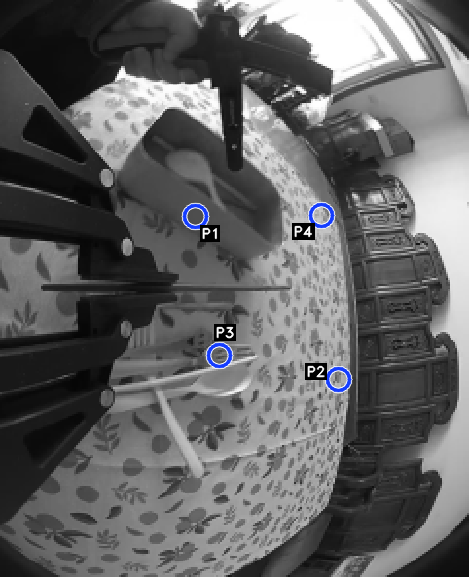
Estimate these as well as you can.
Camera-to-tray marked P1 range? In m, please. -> 0.22
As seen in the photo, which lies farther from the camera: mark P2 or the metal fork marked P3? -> mark P2
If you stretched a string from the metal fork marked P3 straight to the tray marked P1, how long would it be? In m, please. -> 0.15
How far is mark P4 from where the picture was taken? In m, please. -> 0.65
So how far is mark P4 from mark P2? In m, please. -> 0.50
